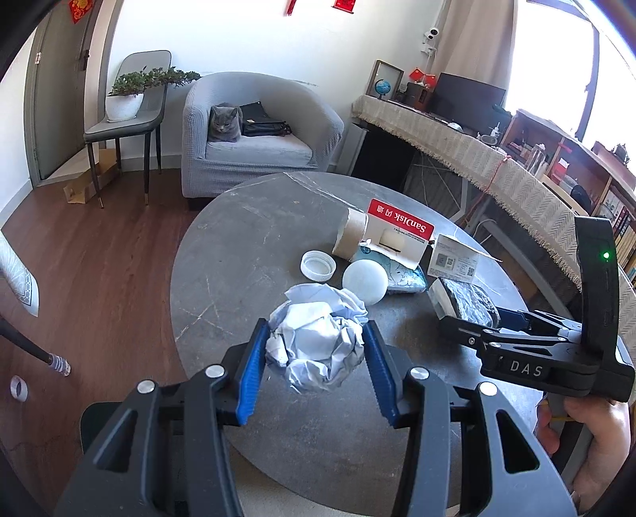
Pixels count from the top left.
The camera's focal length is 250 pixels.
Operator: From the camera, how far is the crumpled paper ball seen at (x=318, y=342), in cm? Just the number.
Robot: 9.7
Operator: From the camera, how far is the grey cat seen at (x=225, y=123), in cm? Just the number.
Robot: 79.0
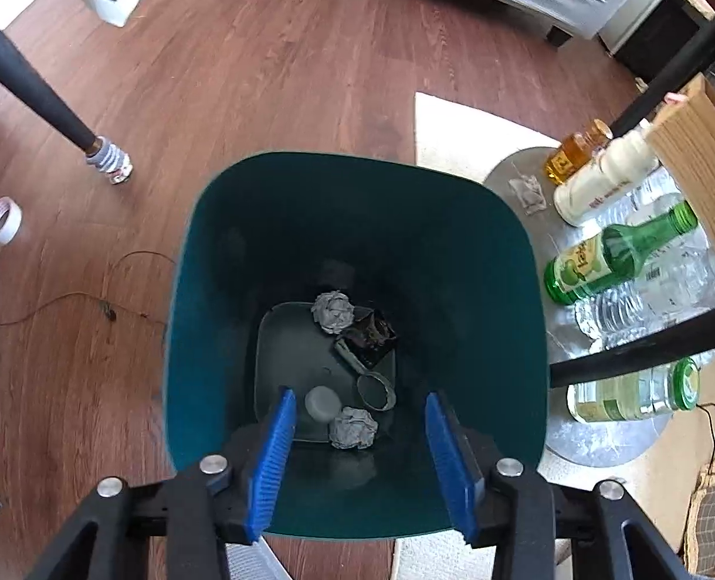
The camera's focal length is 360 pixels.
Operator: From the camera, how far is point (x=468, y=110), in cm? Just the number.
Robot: 65.4
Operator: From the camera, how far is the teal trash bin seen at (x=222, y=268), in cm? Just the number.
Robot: 25.8
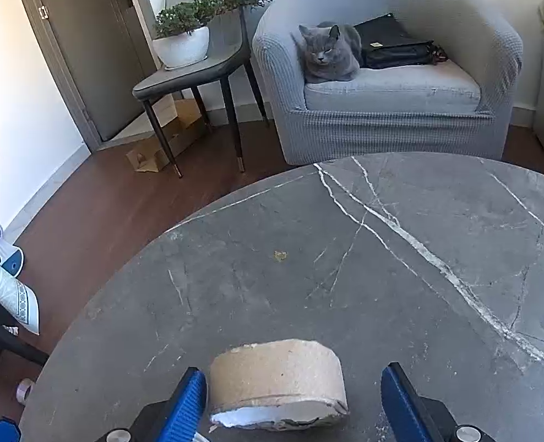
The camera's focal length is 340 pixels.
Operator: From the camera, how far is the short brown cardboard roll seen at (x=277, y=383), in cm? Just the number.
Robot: 8.9
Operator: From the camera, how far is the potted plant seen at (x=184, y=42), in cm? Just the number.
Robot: 109.3
